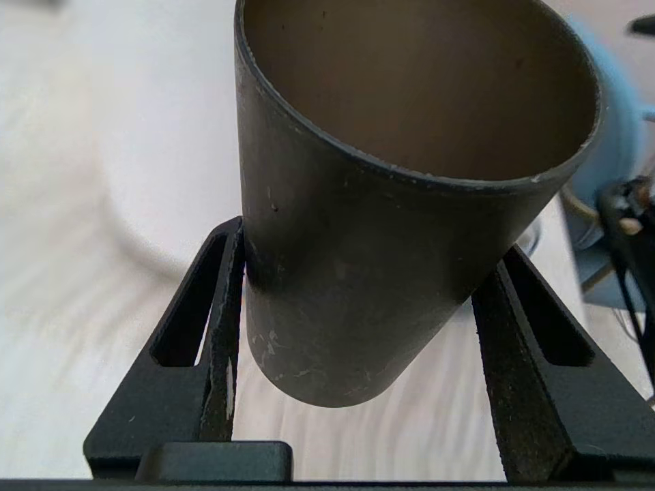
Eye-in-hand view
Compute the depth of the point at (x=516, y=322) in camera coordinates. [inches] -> Along the camera's viewing axis, the point at (x=516, y=322) is 4.2 inches out.
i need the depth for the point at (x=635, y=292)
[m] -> Along the camera's viewing axis, the point at (x=635, y=292) is 0.460 meters out.
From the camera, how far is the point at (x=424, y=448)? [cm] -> The point at (x=424, y=448) sits 24.5 centimeters from the camera.
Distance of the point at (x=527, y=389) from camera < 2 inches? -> No.
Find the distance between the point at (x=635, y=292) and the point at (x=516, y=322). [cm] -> The point at (x=635, y=292) and the point at (x=516, y=322) are 44.5 centimeters apart.
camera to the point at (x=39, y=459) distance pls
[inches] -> Relative to the camera, the point at (x=39, y=459) sits at a depth of 8.4 inches.
